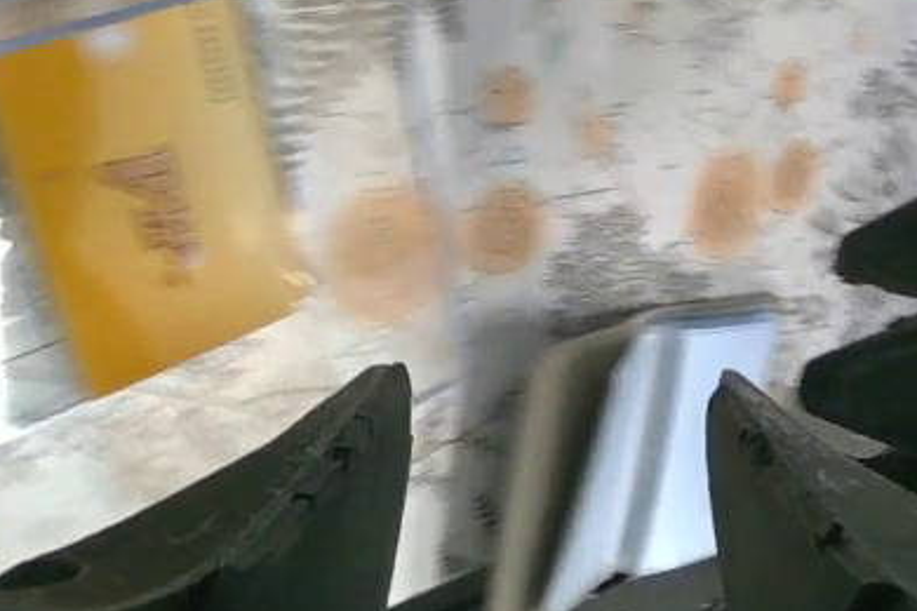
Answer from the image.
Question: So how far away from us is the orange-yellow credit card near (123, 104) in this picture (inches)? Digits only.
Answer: 8.5

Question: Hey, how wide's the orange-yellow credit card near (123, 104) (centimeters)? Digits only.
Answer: 5.5

